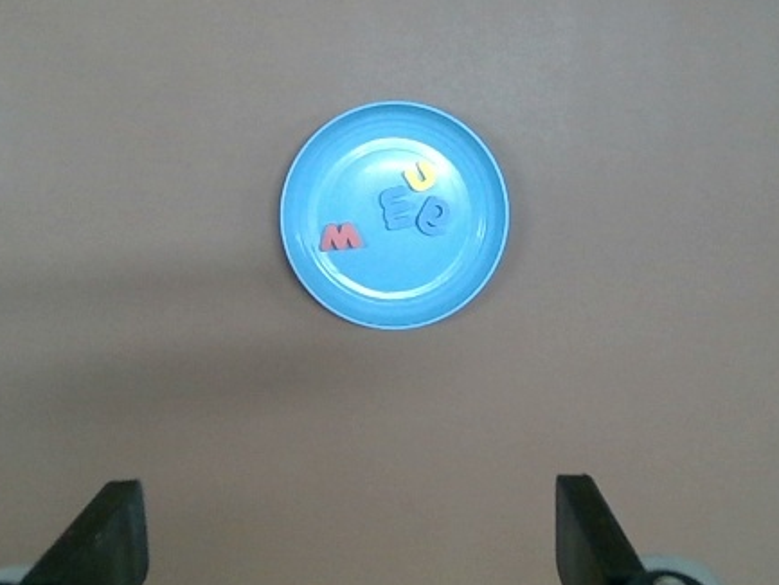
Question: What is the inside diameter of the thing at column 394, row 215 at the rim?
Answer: 183 mm

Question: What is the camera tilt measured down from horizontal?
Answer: 79°

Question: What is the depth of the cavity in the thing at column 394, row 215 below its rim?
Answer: 16 mm

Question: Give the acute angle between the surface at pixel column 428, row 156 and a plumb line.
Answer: 88°

